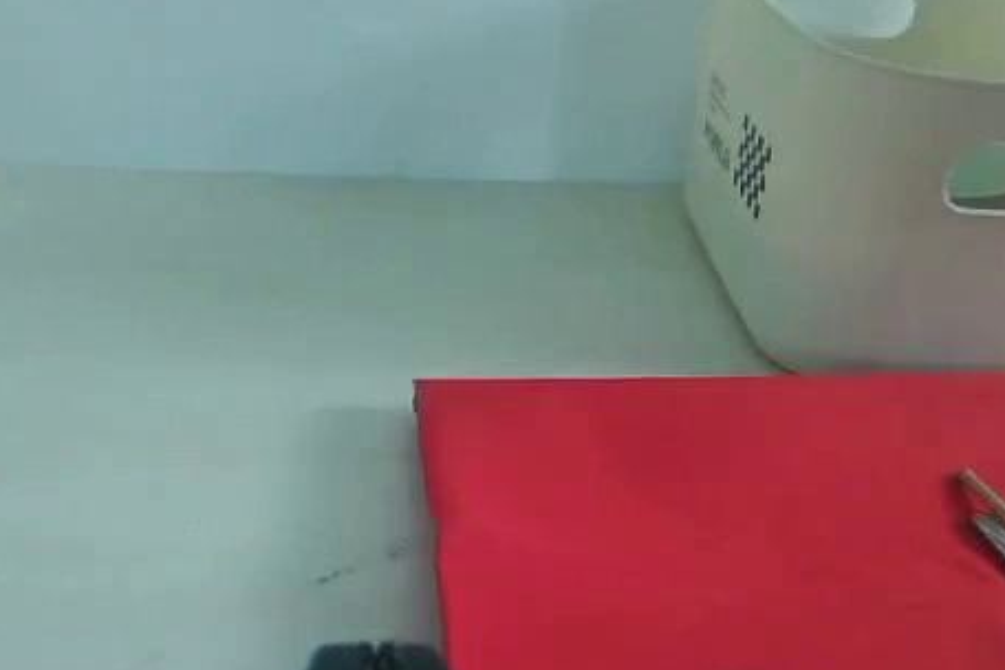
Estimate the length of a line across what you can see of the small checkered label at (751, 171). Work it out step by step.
Actual size: about 3.6 cm
Opposite edges: (746, 206), (759, 128)
Size in pixels = sqrt((759 - 746)^2 + (206 - 128)^2) = 79 px
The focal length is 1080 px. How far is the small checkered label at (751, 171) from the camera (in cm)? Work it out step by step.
Distance = focal length * actual size / size in pixels = 1080 * 3.6 / 79 = 49.2 cm
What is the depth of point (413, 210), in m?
0.64
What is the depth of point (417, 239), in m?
0.61
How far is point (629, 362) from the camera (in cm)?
50.6
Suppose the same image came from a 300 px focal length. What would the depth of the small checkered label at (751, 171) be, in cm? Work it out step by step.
Distance = focal length * actual size / size in pixels = 300 * 3.6 / 79 = 13.7 cm
